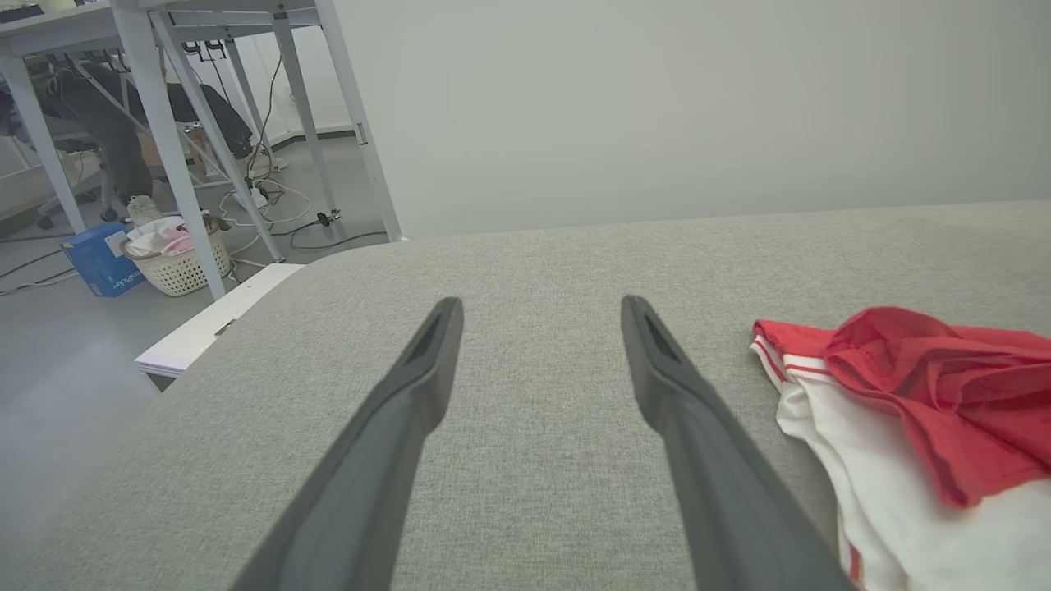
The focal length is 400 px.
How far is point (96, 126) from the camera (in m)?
1.714
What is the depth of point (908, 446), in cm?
18.8
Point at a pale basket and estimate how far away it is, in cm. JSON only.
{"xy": [177, 264], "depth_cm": 116.6}
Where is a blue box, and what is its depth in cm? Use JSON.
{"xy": [101, 258], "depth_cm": 124.4}
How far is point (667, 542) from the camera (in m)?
0.180
